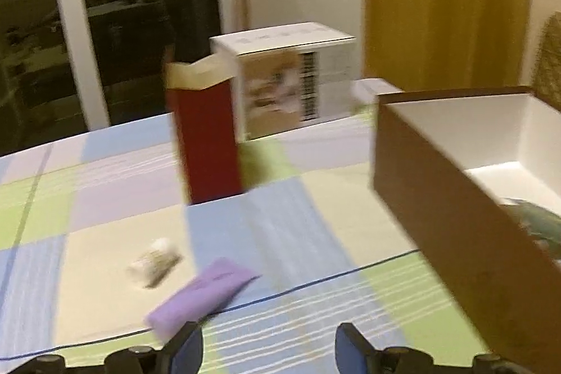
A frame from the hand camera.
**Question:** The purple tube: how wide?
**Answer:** around 34 millimeters

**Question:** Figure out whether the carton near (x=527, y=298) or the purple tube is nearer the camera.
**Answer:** the carton

